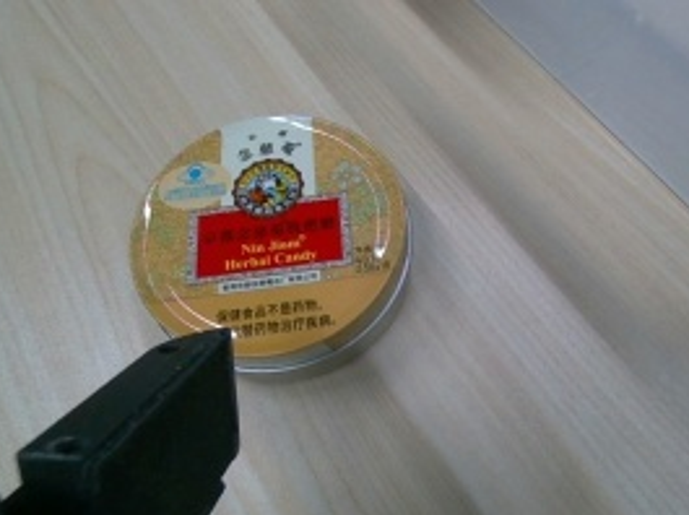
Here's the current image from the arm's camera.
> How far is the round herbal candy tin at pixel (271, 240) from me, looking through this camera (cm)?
Approx. 13.9 centimetres
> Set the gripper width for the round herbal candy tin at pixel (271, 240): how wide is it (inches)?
Approx. 2.7 inches
